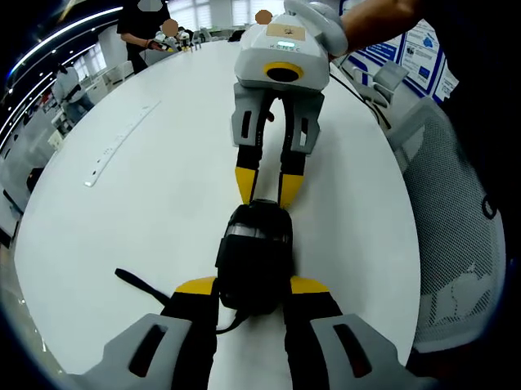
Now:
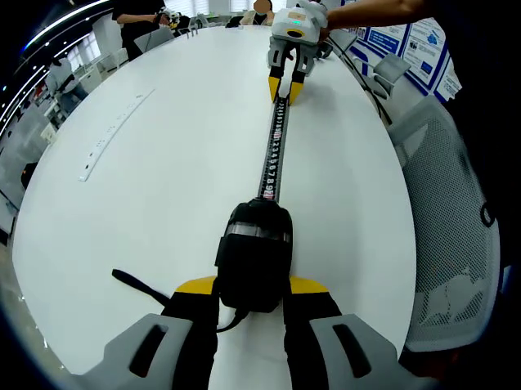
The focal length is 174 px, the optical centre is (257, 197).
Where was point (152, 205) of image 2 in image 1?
[157, 209]
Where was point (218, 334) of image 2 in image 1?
[218, 336]
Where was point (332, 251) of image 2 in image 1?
[333, 252]
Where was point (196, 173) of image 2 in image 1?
[200, 179]
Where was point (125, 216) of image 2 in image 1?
[130, 219]
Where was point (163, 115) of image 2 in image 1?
[169, 126]
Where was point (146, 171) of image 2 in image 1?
[152, 177]
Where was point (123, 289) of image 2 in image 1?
[125, 288]
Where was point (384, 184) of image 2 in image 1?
[383, 187]
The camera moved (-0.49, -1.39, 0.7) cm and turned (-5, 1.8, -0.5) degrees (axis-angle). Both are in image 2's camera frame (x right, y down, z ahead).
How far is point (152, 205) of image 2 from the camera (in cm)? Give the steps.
Same point in image 1: (157, 209)
Lens distortion: too large to triangulate
Estimated depth: about 20.0 cm
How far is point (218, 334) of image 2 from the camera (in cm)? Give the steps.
Same point in image 1: (218, 336)
Lens distortion: too large to triangulate
Estimated depth: about 13.6 cm
